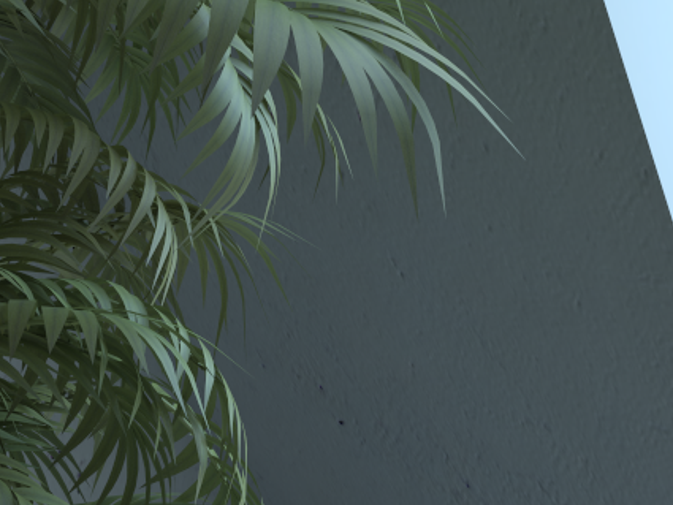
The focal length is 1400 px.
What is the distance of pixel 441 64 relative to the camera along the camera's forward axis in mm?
1203

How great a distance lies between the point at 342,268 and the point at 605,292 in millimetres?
437

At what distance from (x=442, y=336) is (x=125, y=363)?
107 centimetres

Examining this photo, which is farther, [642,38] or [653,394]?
[653,394]

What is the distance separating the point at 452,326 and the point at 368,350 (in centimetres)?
20

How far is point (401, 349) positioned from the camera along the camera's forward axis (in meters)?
2.11

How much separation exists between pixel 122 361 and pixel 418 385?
1164mm

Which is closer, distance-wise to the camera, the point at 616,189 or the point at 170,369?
the point at 170,369

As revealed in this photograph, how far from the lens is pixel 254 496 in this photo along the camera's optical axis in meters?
1.09

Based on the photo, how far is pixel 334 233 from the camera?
205 cm

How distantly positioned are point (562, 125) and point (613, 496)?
60 centimetres

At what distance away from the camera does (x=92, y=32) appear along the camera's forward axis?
1127 mm

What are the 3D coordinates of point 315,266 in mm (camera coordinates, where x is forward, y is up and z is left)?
(2125, -22, 32)

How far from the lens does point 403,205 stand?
193cm

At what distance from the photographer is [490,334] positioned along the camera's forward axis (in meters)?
1.97

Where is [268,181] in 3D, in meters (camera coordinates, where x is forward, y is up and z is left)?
(2.08, 0.11, 0.10)

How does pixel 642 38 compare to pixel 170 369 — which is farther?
pixel 642 38

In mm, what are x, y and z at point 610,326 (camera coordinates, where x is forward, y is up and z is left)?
(1823, -94, -342)

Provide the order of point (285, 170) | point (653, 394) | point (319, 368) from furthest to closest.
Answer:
1. point (319, 368)
2. point (285, 170)
3. point (653, 394)

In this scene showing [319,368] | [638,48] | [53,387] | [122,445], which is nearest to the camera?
[53,387]

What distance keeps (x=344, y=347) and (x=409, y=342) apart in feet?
0.47

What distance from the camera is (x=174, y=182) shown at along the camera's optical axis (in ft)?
7.29

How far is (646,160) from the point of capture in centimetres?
164
